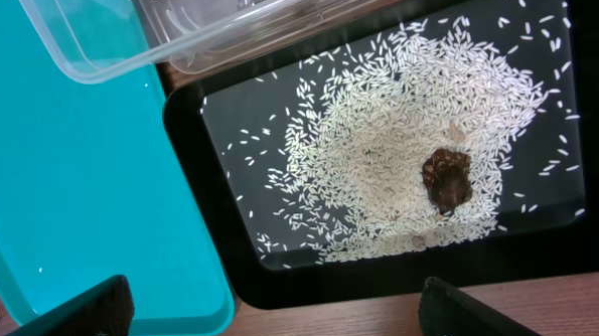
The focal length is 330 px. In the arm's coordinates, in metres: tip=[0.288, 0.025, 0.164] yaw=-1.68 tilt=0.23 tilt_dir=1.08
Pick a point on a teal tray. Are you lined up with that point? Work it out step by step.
Teal tray: at (77, 210)
Going straight down, the gripper lands at: (322, 148)
Gap right in the image ≈ -0.246 m
Gap up in the image ≈ -0.083 m
Image right, in the arm's axes = (cos(yaw), sin(yaw)) = (cos(-1.68), sin(-1.68)) = (-0.109, -0.994)
Image up, in the arm's axes = (-sin(yaw), cos(yaw)) = (0.994, -0.109)
Move = gap right * image right + gap up * image up = -0.246 * (-0.109, -0.994) + (-0.083) * (0.994, -0.109) = (-0.056, 0.254) m
Target = tip + move = (0.288, 0.025) + (-0.056, 0.254) = (0.232, 0.279) m
Distance to move = sqrt((-0.056)^2 + 0.254^2) = 0.260 m
Lined up (within 0.02 m)? 0.260 >= 0.02, so no
